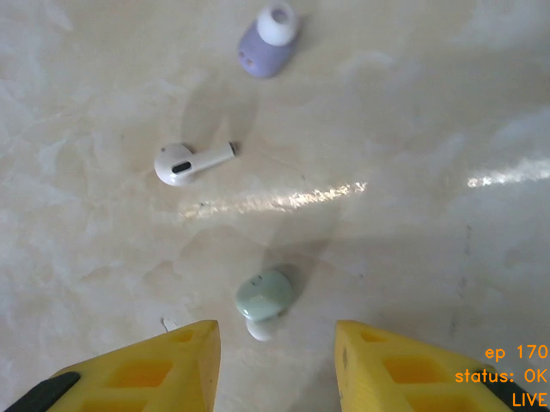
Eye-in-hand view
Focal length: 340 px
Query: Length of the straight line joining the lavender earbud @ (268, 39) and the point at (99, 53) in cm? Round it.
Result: 9
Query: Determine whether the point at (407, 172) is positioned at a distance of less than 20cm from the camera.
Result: yes
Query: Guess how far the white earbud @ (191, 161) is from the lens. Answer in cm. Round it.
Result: 12
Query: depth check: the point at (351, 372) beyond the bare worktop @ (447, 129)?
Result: no
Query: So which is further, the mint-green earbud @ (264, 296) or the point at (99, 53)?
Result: point at (99, 53)
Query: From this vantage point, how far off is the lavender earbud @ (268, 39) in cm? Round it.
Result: 10
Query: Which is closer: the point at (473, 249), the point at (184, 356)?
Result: point at (184, 356)
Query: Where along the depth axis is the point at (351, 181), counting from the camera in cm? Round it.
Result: 12
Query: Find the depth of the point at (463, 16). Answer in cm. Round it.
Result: 10
